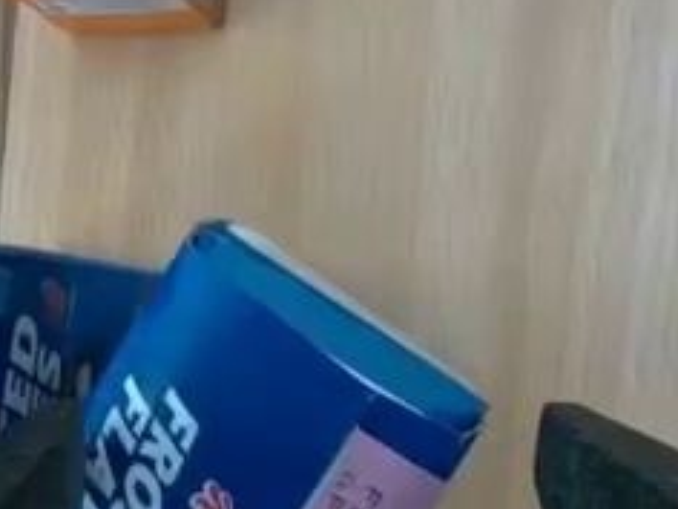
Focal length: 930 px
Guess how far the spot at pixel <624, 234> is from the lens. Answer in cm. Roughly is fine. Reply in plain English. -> The z-distance from the camera to the spot at pixel <624, 234> is 22 centimetres.
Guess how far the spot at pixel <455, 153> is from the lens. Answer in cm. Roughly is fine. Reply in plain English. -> The z-distance from the camera to the spot at pixel <455, 153> is 23 centimetres.
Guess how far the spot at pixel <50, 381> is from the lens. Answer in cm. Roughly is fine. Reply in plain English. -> The z-distance from the camera to the spot at pixel <50, 381> is 14 centimetres.
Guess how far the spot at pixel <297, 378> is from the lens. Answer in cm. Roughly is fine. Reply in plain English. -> The z-distance from the camera to the spot at pixel <297, 378> is 10 centimetres.
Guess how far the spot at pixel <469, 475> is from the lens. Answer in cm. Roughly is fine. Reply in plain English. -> The z-distance from the camera to the spot at pixel <469, 475> is 22 centimetres.
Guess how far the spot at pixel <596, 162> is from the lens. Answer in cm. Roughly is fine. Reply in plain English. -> The z-distance from the camera to the spot at pixel <596, 162> is 23 centimetres.
